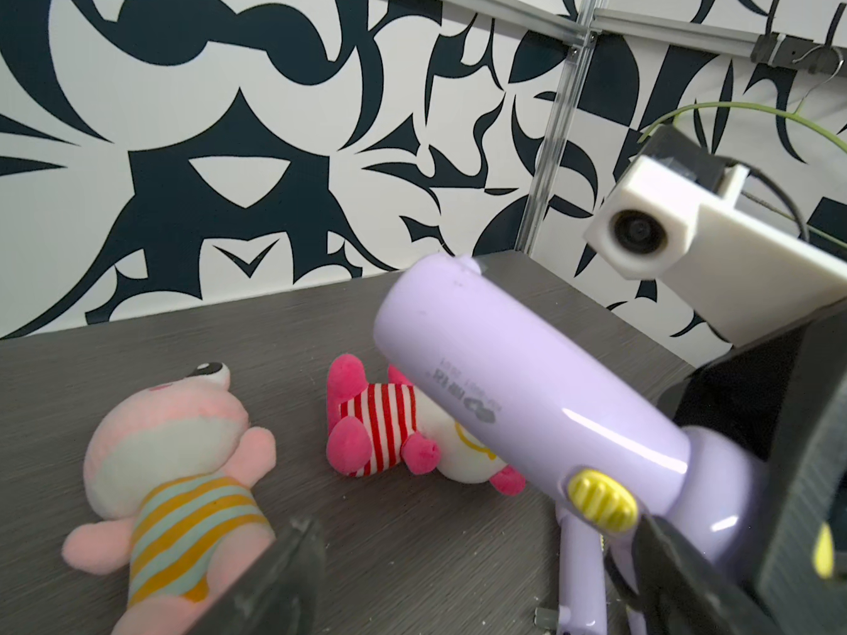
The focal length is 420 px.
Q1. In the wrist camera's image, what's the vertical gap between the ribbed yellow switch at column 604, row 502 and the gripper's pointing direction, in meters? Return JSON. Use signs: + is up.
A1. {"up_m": 0.004}

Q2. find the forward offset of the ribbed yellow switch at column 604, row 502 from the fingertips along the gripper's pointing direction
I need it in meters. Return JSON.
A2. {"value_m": 0.007}

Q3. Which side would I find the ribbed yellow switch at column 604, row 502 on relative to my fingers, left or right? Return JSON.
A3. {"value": "right"}

